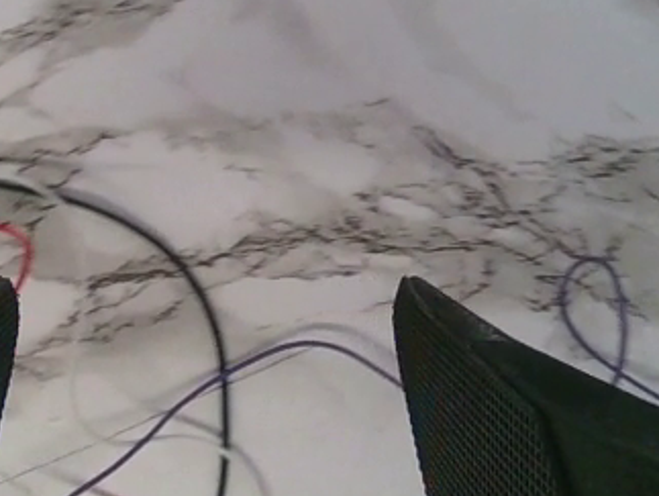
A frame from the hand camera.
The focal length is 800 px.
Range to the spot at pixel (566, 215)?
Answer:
I'd say 11.2 inches.
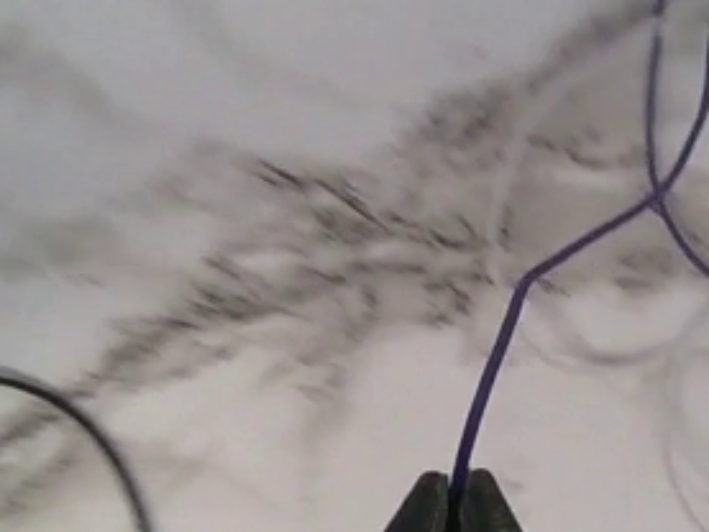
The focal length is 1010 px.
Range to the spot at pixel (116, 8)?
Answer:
I'd say 12.3 inches.
